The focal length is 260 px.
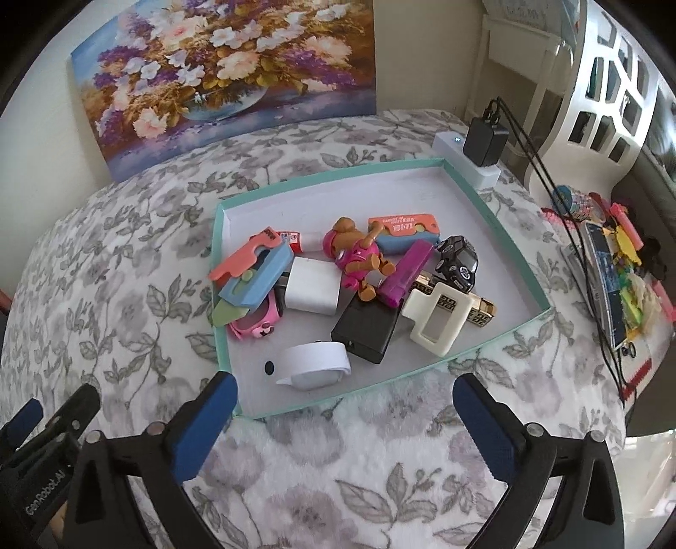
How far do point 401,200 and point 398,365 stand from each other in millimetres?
193

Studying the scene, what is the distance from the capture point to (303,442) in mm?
177

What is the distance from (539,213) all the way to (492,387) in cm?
28.2

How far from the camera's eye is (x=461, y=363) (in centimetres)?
20.2

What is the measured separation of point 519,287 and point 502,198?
15.7 cm

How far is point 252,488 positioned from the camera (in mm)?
157

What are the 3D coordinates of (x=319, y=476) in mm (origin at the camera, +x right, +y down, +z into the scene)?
(-18, 137, 164)

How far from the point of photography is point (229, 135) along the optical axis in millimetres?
392

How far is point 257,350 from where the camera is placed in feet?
0.693

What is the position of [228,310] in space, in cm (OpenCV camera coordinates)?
(-9.0, 1.0, 19.1)

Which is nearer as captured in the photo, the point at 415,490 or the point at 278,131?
the point at 415,490

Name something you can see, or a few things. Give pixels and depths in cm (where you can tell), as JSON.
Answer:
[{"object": "black box", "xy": [368, 330], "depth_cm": 18.7}, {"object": "black toy car", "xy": [459, 262], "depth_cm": 19.3}, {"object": "flower painting", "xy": [228, 72]}, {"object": "black adapter", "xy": [484, 142], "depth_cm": 25.5}, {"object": "teal-rimmed shallow box", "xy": [220, 296], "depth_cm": 19.5}, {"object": "white chair", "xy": [609, 93]}]

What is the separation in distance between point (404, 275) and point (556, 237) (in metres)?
0.276

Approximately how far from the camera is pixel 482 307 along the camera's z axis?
202mm

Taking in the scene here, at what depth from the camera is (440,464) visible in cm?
16.4

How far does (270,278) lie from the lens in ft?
0.647

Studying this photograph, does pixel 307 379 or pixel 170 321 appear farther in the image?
pixel 170 321

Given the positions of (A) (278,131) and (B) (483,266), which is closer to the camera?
(B) (483,266)
